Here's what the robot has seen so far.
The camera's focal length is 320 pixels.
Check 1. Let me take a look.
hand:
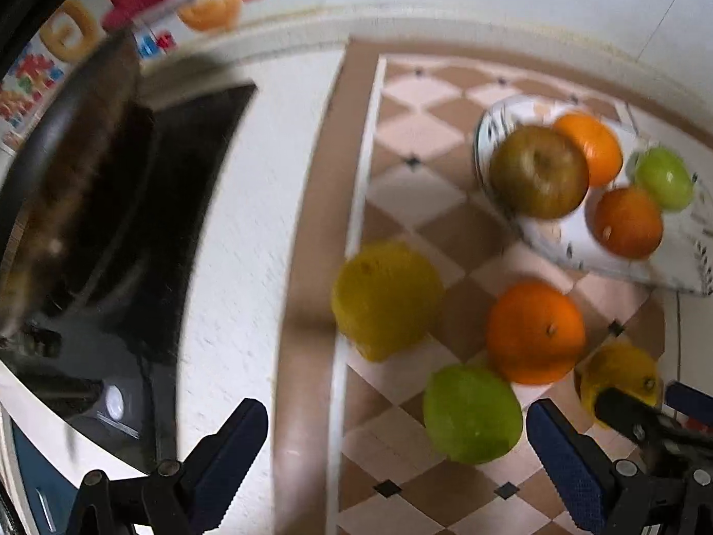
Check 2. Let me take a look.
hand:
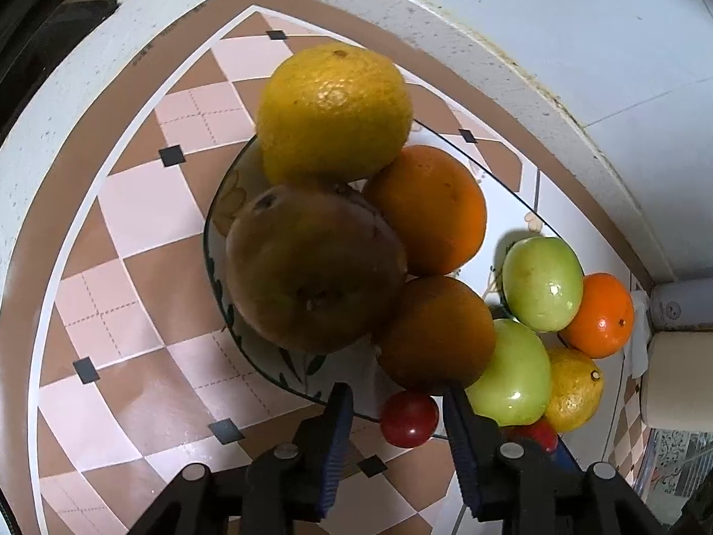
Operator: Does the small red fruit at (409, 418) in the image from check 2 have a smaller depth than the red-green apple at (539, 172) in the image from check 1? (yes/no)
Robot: Yes.
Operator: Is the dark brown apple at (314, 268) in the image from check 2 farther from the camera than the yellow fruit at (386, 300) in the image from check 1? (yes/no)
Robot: No.
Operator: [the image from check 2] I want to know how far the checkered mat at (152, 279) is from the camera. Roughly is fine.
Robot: 5 inches.
